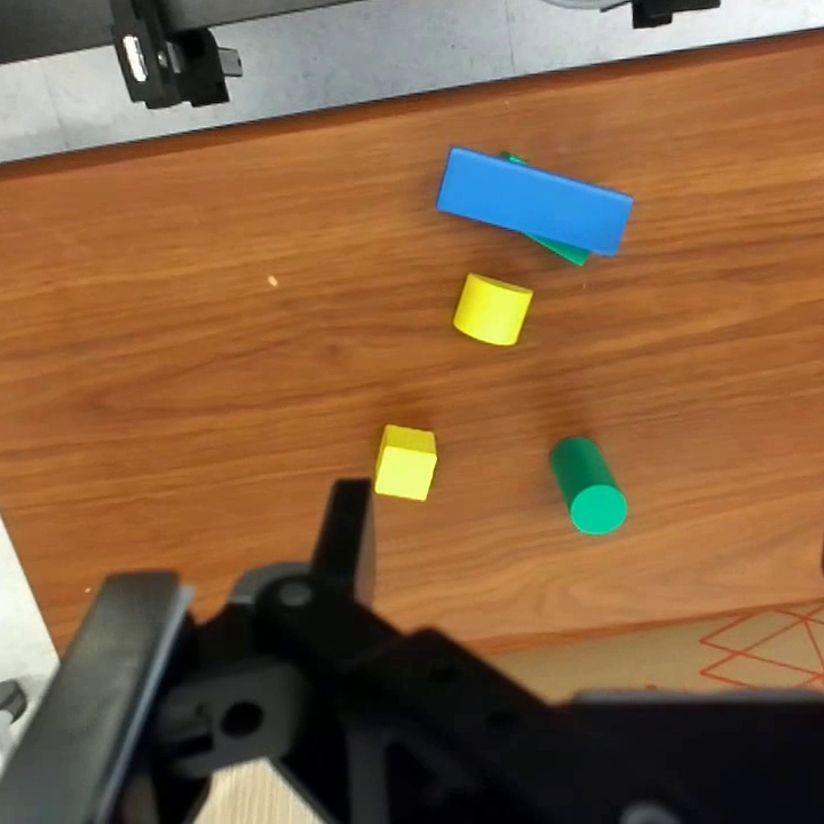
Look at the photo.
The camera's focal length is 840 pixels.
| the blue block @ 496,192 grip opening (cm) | 2.8 |
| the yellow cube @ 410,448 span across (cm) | 2.9 |
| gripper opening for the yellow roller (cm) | 3.5 |
